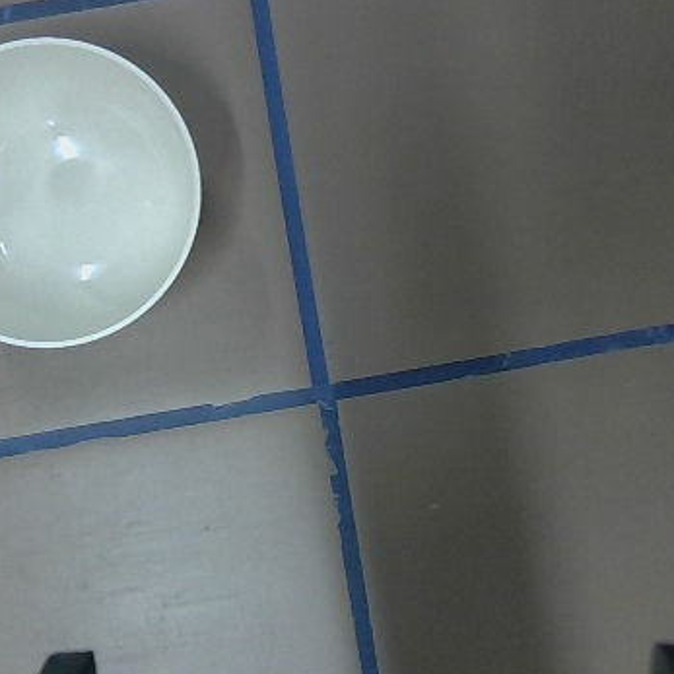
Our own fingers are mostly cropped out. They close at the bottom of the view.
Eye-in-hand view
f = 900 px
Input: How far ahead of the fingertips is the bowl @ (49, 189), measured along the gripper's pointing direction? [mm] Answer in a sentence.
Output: The axial distance from the jaws to the bowl @ (49, 189) is 353 millimetres.
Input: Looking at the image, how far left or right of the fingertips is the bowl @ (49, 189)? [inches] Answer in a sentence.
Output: Centering the tool tip on the bowl @ (49, 189) calls for a sideways translation of 6.0 inches to the left.
